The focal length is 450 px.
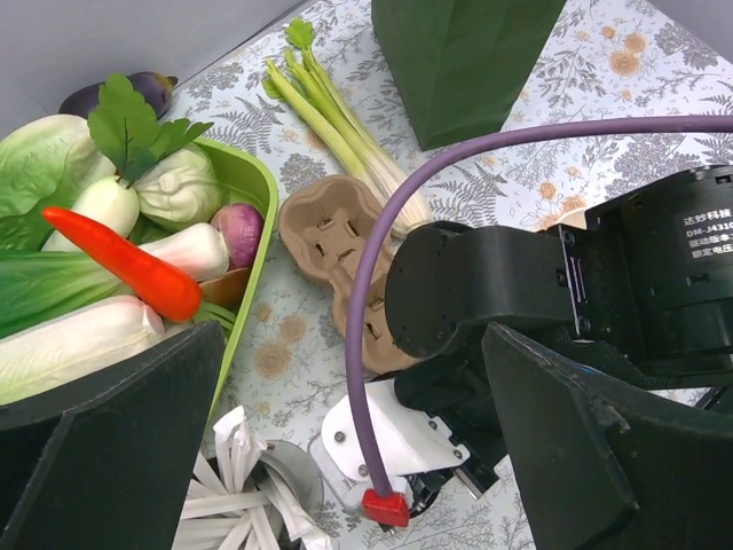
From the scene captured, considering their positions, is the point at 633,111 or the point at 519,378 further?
the point at 633,111

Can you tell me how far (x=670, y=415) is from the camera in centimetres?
7.4

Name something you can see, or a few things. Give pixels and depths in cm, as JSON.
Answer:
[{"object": "green vegetable basket", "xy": [258, 195], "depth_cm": 52.4}, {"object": "cardboard cup carrier", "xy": [332, 241], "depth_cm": 48.5}]

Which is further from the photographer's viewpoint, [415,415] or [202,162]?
[202,162]

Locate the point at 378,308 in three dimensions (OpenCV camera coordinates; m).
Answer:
(0.022, 0.031, 0.479)

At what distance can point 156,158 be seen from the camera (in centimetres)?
41.4

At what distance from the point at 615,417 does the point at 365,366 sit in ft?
1.172

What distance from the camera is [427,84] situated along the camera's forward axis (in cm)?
47.1

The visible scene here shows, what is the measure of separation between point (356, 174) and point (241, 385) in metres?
0.273

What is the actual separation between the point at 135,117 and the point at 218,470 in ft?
0.989

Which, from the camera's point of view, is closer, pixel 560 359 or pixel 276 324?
pixel 560 359

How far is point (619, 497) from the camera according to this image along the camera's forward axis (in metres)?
0.073

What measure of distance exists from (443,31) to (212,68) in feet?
1.170

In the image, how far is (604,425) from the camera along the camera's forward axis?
78 millimetres

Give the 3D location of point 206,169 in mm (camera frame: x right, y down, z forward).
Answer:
(-155, -113, 461)

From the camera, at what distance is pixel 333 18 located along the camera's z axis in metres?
0.634

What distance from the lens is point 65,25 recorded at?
1.535ft

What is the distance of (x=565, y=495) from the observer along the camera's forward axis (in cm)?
9.3
